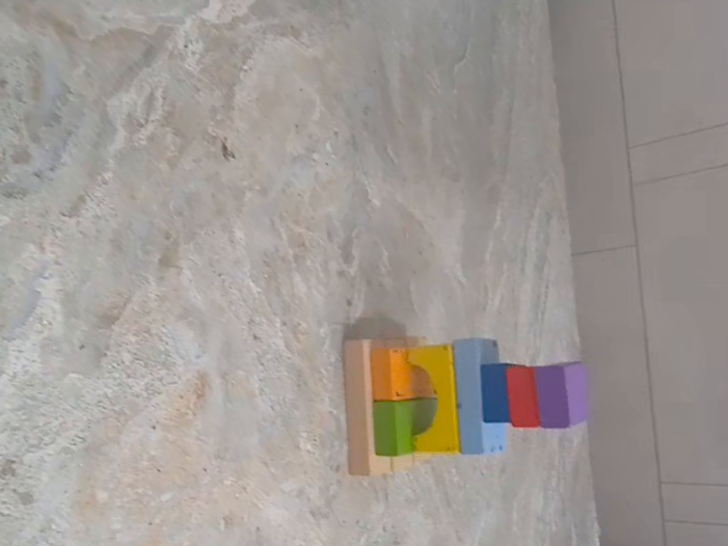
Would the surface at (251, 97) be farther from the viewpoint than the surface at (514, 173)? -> no
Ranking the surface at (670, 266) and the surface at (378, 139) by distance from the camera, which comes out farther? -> the surface at (670, 266)
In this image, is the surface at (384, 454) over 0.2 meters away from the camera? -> yes
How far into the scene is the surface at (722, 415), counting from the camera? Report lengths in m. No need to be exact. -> 0.78 meters
